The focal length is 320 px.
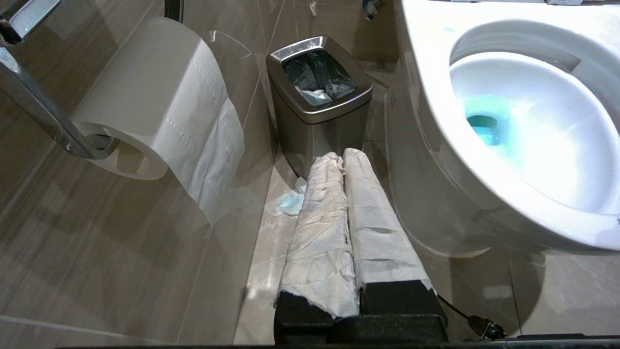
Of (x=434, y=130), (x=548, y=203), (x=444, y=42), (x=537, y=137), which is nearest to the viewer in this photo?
(x=548, y=203)

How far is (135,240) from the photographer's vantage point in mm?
329

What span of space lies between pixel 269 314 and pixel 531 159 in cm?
62.6

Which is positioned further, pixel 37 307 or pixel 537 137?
pixel 537 137

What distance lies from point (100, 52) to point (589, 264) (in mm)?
1006

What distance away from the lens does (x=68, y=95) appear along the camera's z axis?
236 mm

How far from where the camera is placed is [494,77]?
61.8 centimetres

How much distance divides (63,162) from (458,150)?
42.0 cm

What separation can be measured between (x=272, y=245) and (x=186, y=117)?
0.605m

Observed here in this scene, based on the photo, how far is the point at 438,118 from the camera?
0.446 meters

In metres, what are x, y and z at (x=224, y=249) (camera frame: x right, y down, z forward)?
(-0.163, 0.136, 0.595)

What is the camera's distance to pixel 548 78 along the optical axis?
23.42 inches

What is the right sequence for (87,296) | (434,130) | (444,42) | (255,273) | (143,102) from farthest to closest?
1. (255,273)
2. (444,42)
3. (434,130)
4. (87,296)
5. (143,102)

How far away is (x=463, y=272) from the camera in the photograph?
0.733 metres

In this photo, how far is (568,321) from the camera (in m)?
0.674

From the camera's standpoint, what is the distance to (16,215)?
0.675ft

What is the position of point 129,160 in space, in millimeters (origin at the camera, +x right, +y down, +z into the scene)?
(-125, -12, 217)

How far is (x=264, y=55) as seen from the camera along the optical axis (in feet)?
2.328

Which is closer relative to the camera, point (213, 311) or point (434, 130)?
point (434, 130)

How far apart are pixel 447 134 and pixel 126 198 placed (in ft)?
1.300

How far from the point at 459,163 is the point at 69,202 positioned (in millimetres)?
418

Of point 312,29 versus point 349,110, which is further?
point 312,29

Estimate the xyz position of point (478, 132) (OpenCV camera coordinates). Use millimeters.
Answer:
(358, -96, 672)
